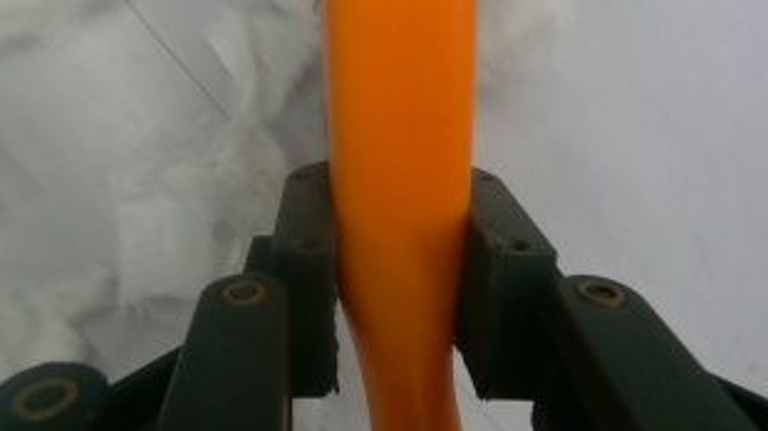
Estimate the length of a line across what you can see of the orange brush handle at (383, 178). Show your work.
True size ~ 2.1 cm
Edge pixels: (333, 178), (469, 178)
Apparent size = 469 - 333 = 136 px
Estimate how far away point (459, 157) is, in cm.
8.3
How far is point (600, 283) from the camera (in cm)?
7.3
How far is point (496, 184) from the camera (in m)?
0.098
